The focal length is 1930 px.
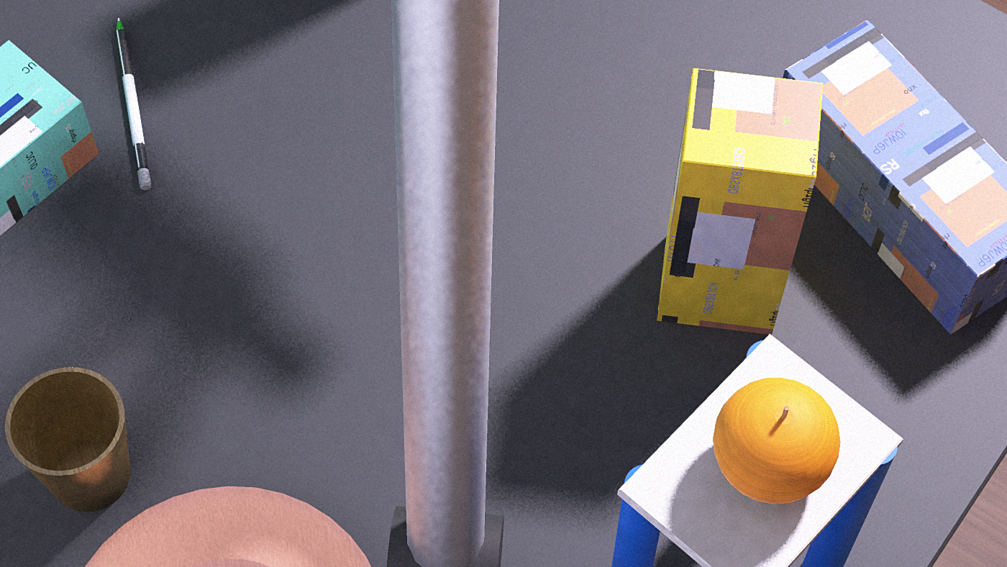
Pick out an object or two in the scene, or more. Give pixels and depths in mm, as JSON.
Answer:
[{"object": "cup", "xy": [72, 437], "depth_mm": 1211}]

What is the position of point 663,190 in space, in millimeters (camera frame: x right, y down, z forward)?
(109, -63, 1315)

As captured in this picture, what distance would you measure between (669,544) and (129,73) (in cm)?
50.2

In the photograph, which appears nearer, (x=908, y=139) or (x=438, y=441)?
(x=438, y=441)

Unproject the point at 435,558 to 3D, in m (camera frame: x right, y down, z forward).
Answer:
(-0.036, 0.144, 1.011)

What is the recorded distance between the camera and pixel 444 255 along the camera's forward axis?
0.822 meters

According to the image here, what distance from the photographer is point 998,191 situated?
4.007 feet

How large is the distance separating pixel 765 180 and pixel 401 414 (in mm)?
292

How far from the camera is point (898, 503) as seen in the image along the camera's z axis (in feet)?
3.961

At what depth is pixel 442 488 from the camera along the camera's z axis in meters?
0.960

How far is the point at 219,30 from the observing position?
137.6 cm

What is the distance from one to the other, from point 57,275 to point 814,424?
0.560m

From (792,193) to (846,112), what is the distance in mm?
164

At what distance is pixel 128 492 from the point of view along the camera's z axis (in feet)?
3.965

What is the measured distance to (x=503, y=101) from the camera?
134.8 centimetres

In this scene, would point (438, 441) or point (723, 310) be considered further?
point (723, 310)

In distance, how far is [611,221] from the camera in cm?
130.3
